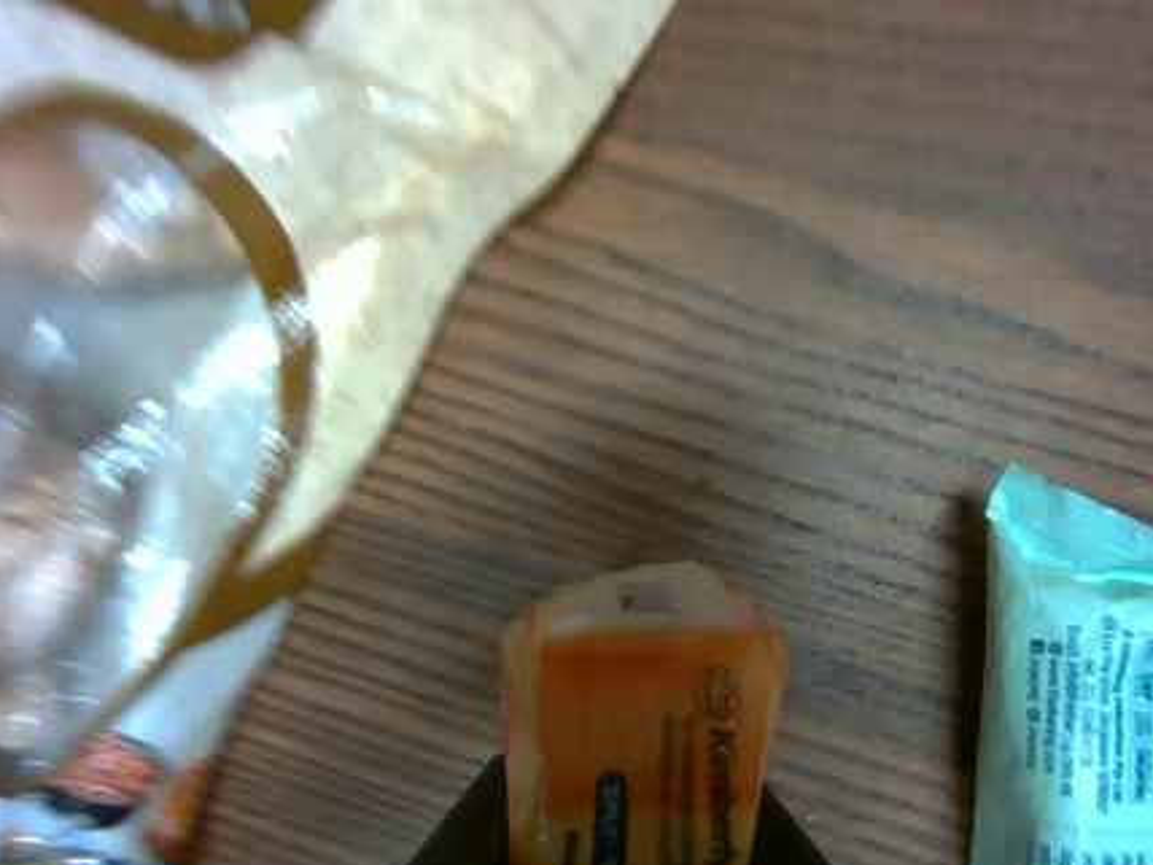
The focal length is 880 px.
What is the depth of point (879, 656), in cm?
13.7
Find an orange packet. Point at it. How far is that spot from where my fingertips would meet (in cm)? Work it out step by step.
Where the fingertips would meet: pixel (629, 803), depth ≈ 9.5 cm
Orange packet: pixel (642, 658), depth ≈ 7.1 cm
Forward = object depth - fingertip depth = 7.1 - 9.5 = -2.4 cm
Right of the fingertips ≈ 0.1 cm
Down from the fingertips ≈ -2.1 cm
Straight-line distance = sqrt(forward^2 + right^2 + down^2) = sqrt((-2.4)^2 + 0.1^2 + (-2.1)^2) = 3.2 cm
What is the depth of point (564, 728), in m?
0.07
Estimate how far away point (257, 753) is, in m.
0.14
